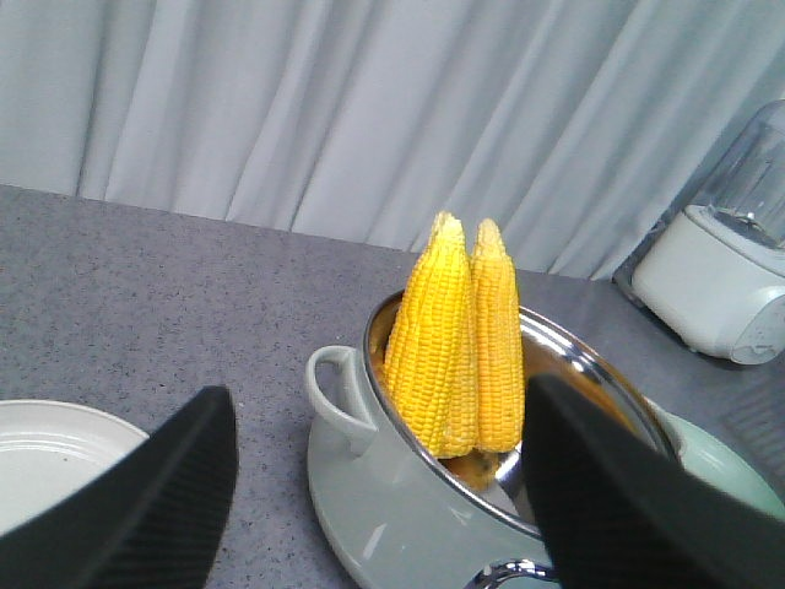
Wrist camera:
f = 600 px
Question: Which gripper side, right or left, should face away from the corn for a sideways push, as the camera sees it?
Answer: Left

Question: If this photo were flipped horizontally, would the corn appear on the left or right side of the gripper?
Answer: Left

